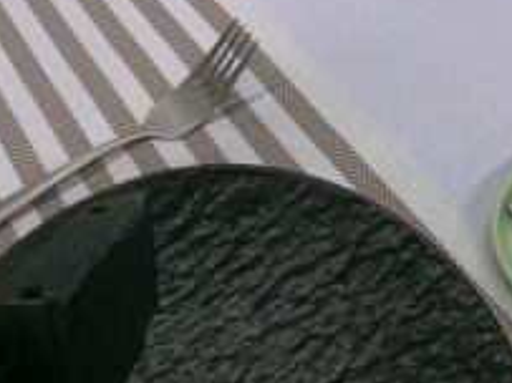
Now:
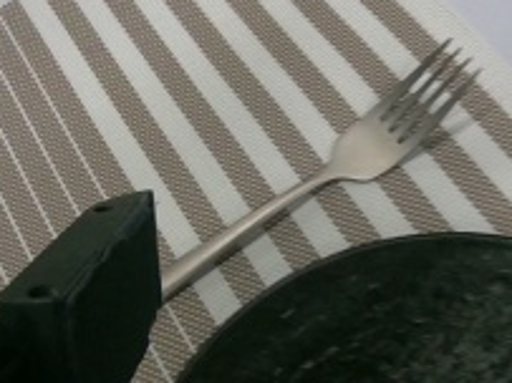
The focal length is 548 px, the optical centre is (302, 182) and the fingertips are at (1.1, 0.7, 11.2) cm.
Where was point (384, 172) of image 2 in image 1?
[188, 131]
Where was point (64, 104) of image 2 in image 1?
out of view
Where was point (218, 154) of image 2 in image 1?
[50, 119]
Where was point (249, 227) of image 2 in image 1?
[66, 174]
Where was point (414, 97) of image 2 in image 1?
[215, 66]
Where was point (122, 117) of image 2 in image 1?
out of view
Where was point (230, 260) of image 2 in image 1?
[44, 197]
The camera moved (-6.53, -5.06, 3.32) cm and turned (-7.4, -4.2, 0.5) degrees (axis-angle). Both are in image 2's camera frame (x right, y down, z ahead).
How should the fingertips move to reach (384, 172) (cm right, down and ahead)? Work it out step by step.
Same point in image 1: (188, 131)
Lens distortion: small
Corrected for the turn = (188, 131) rotated by (7.4, 4.2, -0.5) degrees = (227, 60)
Disparity in x = 227 - 384 = -157 px
Pixels from centre = 227 - 302 = -75 px
Depth = (focal length × move right - pixels from centre × move ahead) / disparity = (548 × (-6.53) - (-75) × 3.32) / (-157) = (-3578.44 - (-249)) / (-157) = -3329.44 / (-157) = 21.2 cm
Right of the camera = (x - centre x) × depth / focal length = (384 - 302) × 21.2 / 548 = 3.2 cm
Down from the camera = (y - centre y) × depth / focal length = (172 - 182) × 21.2 / 548 = -0.4 cm
From the fingertips = (right, down, depth) - fingertips = (3.2, -0.4, 21.2) - (1.1, 0.7, 11.2) = (2.1, -1.1, 10.0) cm
Between the fingers? no
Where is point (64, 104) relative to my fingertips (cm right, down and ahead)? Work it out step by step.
Same point in image 1: out of view, so can't triangulate
Estimated depth ≈ 24.4 cm
Right of the camera = (x - centre x) × depth / focal length = (64 - 302) × 24.4 / 548 = -10.6 cm
Down from the camera = (y - centre y) × depth / focal length = (104 - 182) × 24.4 / 548 = -3.5 cm
From the fingertips = (right, down, depth) - fingertips = (-10.6, -3.5, 24.4) - (1.1, 0.7, 11.2) = (-11.7, -4.2, 13.2) cm
Between the fingers? no
